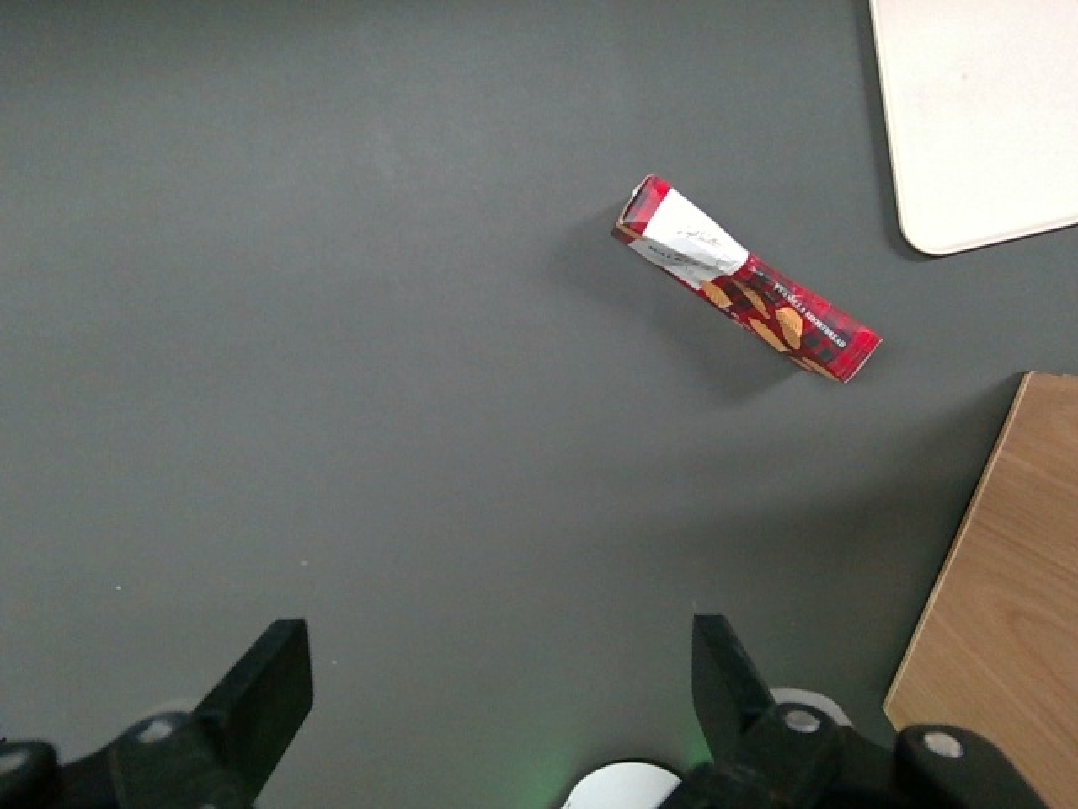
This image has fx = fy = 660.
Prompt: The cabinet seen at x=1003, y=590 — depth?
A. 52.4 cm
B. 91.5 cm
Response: A

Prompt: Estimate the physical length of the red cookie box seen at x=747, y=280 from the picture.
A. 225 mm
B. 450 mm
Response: A

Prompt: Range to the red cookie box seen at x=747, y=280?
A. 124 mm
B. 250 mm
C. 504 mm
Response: C

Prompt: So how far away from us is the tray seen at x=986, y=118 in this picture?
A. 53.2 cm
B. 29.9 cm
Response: A

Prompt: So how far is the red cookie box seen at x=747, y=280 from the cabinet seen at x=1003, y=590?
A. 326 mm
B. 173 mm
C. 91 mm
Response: A

